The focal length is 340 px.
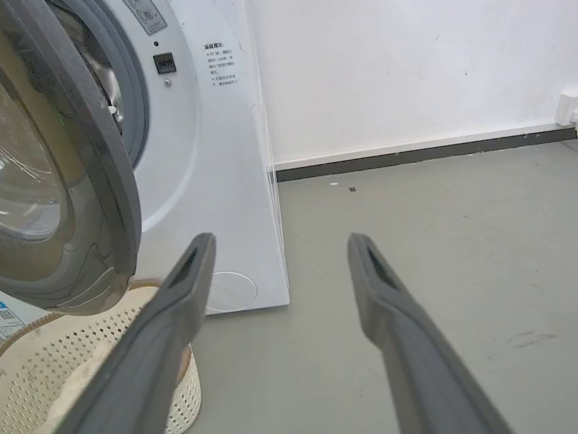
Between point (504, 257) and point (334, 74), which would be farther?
point (334, 74)

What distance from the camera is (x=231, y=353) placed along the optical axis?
23.85 inches

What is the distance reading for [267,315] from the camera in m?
0.662

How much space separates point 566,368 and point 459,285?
21.0 cm

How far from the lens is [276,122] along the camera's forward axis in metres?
0.948

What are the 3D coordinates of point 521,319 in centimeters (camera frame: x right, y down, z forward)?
(41.3, 18.2, 59.3)

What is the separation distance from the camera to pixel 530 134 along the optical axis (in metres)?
1.027

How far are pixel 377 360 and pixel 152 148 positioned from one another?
0.492 metres

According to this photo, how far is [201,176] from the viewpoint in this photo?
1.527 feet

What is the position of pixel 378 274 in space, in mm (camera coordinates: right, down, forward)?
(25, 16, 94)

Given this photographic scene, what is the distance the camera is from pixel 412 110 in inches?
37.86

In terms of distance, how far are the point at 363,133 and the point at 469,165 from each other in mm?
332

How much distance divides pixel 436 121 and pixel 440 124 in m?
0.019

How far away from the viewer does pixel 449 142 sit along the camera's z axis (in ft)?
3.340

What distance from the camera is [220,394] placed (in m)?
0.545

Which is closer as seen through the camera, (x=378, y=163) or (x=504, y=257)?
(x=504, y=257)

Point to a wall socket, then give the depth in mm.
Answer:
(575, 101), 946 mm

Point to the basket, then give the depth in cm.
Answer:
(45,363), 53.6 cm
